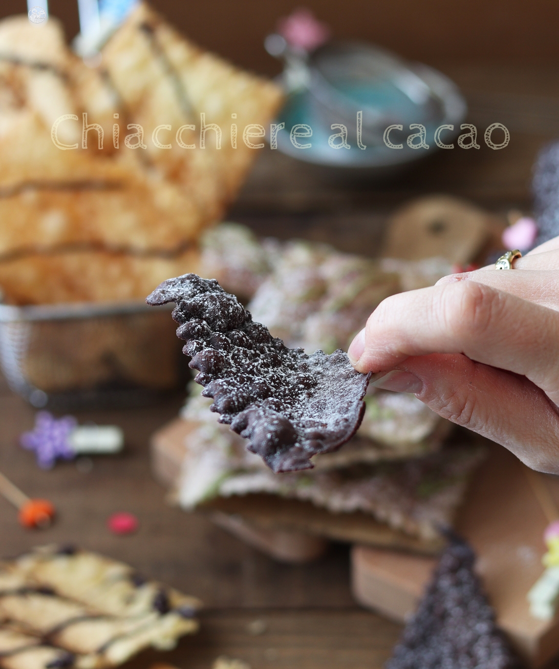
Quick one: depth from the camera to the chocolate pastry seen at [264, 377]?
25.9 centimeters
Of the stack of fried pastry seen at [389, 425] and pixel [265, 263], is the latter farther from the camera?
yes
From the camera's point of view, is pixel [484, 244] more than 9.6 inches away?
yes
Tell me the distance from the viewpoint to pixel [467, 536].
37.7 centimeters
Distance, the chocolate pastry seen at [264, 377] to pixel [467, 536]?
14.7 centimeters
